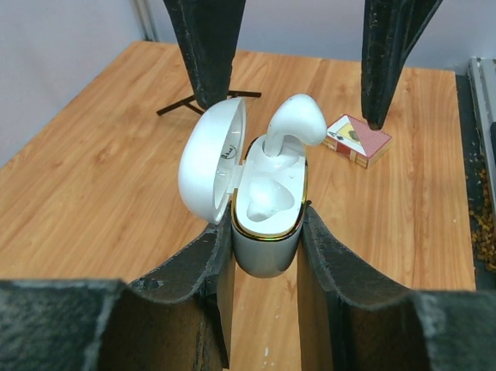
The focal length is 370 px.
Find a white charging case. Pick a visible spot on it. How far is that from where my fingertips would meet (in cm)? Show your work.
Where the fingertips would meet: at (268, 211), depth ≈ 14.9 cm
White charging case: at (264, 181), depth ≈ 12.2 cm
Ahead = object depth - fingertip depth = 12.2 - 14.9 = -2.7 cm
Right of the fingertips ≈ -0.1 cm
Down from the fingertips ≈ -1.3 cm
Straight-line distance = √(ahead² + right² + down²) = √((-2.7)² + (-0.1)² + (-1.3)²) = 3.0 cm
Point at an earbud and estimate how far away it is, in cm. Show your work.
Pixel: (296, 121)
Edges: (267, 130), (322, 115)
Size in pixels = √((322 - 267)² + (130 - 115)²) = 57 px
True size ≈ 1.9 cm
Depth = focal length × true size / size in pixels = 370 × 1.9 / 57 = 12.3 cm
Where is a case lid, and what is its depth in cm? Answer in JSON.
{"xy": [208, 177], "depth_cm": 10.2}
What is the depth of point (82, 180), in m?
0.565
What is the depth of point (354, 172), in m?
0.551
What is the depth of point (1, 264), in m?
0.471
